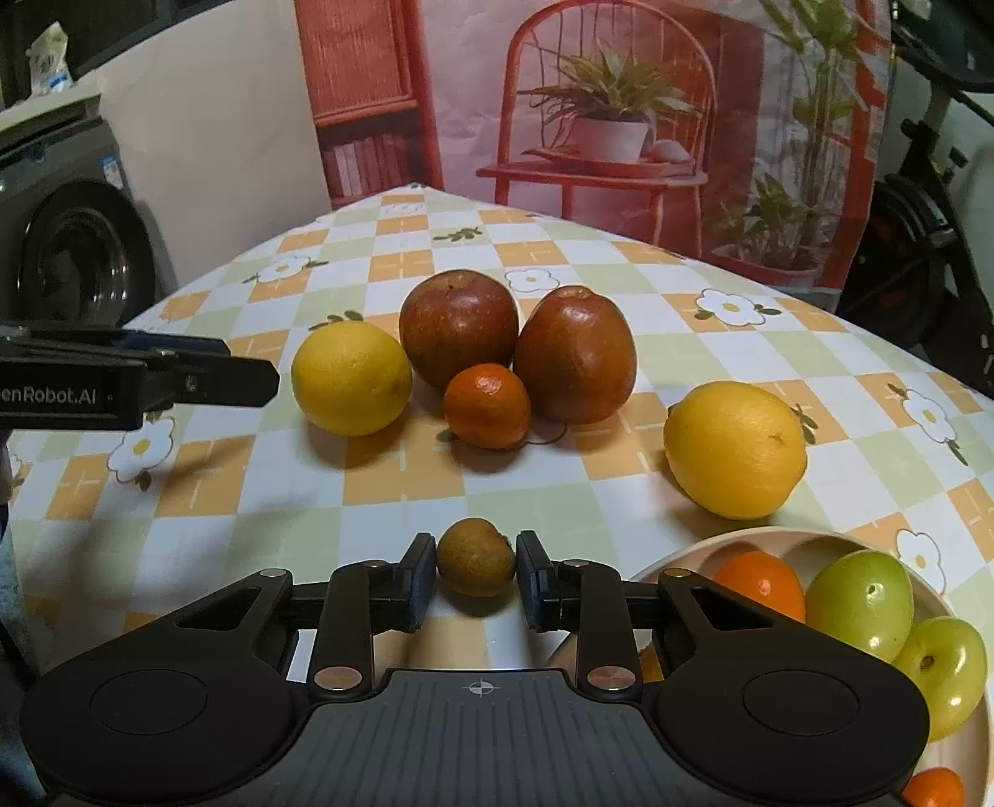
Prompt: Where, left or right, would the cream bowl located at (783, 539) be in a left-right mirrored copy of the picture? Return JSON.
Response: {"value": "left"}

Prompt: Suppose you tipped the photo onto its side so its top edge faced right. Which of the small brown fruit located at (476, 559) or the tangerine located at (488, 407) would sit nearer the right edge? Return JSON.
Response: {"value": "the tangerine"}

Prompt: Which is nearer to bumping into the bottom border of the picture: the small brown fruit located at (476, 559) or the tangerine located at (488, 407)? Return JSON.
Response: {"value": "the small brown fruit"}

